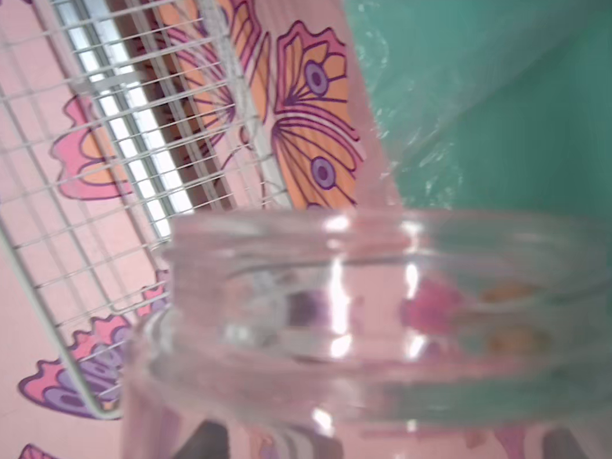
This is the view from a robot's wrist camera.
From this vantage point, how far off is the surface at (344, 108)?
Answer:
33.6 centimeters.
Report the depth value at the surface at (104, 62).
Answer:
28.8 centimeters.
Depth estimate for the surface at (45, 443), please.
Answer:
35.5 centimeters.
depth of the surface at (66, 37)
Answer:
28.1 centimeters.
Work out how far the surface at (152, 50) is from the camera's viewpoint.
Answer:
31.4 centimeters.
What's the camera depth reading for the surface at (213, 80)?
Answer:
33.0 centimeters.
